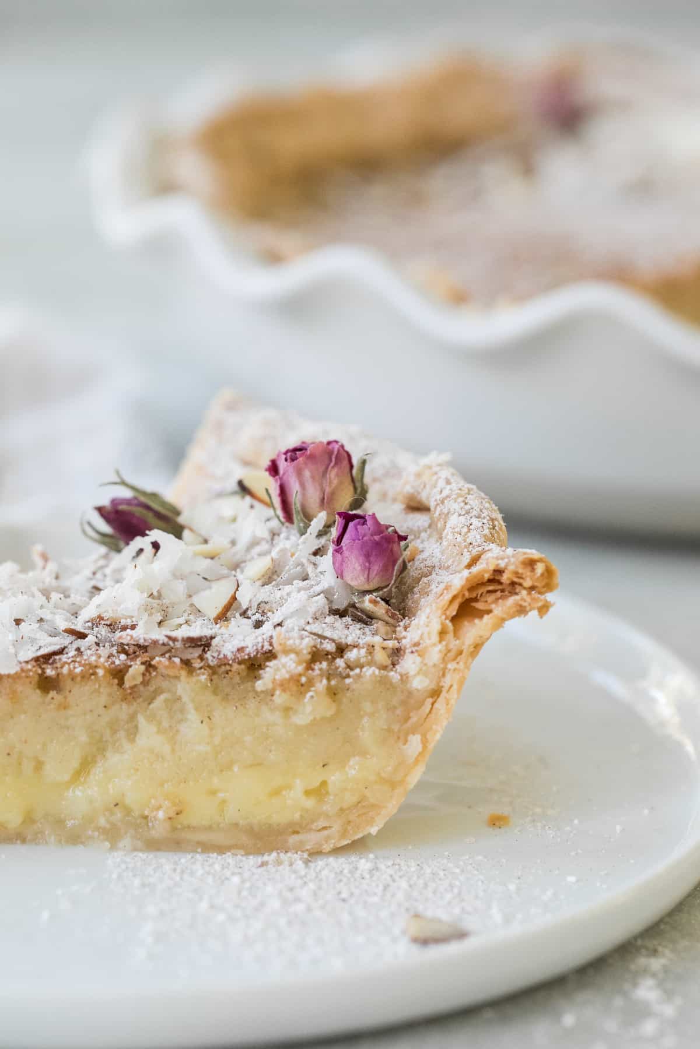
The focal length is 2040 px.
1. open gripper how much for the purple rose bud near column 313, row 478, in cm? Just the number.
1.3
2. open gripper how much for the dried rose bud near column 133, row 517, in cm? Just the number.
1.1
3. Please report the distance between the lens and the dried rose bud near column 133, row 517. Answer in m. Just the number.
0.337
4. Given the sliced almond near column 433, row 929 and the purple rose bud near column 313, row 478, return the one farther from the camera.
purple rose bud
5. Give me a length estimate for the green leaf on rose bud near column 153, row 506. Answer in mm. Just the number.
15
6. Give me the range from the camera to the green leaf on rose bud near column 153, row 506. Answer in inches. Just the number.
13.4
